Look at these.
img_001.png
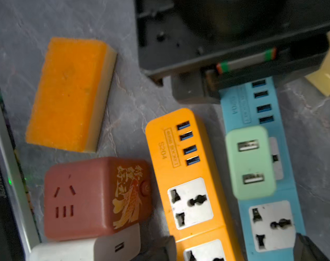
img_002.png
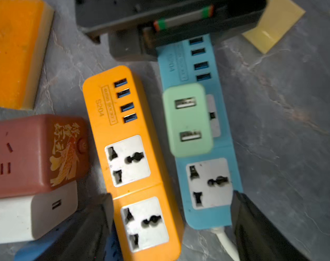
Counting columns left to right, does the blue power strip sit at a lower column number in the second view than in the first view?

yes

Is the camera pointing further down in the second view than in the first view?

yes

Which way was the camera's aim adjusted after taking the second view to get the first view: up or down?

up

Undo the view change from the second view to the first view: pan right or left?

right

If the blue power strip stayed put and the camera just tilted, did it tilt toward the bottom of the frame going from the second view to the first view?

no

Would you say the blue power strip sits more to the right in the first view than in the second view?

yes

